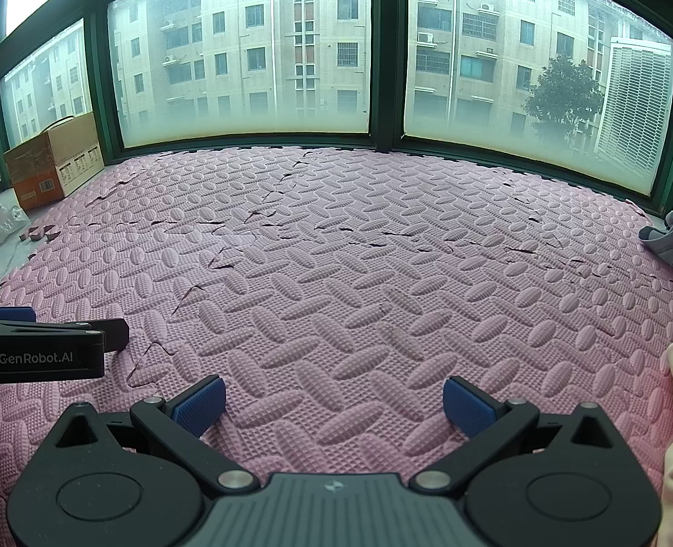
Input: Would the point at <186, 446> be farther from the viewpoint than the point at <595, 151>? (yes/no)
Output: no
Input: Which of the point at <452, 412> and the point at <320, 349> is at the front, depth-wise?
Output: Looks like the point at <452, 412>.
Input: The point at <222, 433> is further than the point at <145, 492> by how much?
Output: It's 9.0 centimetres farther away.
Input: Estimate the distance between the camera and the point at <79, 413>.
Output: Somewhere near 6.3 centimetres.
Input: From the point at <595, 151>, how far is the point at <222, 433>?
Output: About 70.7 centimetres apart.
